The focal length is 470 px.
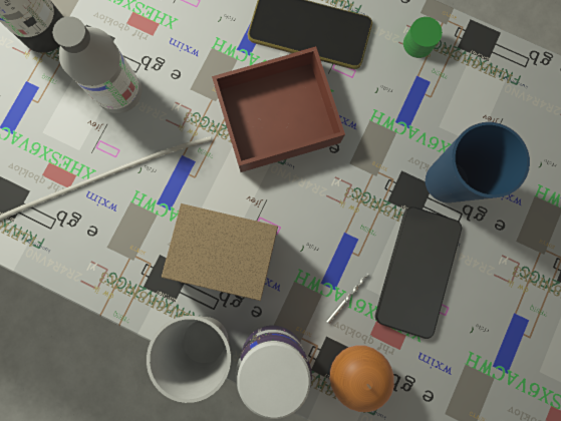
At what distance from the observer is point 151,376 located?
423 millimetres

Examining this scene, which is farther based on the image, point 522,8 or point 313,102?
point 522,8

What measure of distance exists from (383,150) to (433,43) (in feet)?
0.451

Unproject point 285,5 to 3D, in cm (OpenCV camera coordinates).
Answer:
(0.6, -25.6, 58.2)

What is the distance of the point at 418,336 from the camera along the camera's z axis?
0.536m

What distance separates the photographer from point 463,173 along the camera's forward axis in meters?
0.565

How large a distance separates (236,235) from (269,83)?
20.6 centimetres

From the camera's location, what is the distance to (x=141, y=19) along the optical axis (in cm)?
58.3

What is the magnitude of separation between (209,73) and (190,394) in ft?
1.216

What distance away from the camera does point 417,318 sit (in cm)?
53.7

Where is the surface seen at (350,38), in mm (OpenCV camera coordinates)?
(87, -213, 579)

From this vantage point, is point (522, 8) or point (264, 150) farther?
point (522, 8)

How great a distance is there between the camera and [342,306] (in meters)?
0.540

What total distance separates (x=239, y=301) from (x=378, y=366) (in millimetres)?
169

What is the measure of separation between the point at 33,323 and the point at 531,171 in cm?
125.9

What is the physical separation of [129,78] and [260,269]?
26.1cm

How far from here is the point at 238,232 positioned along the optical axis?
483mm

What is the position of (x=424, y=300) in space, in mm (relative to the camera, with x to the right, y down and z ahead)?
(164, 103, 540)

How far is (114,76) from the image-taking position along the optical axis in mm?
487

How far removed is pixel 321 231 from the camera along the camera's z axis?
1.822 feet
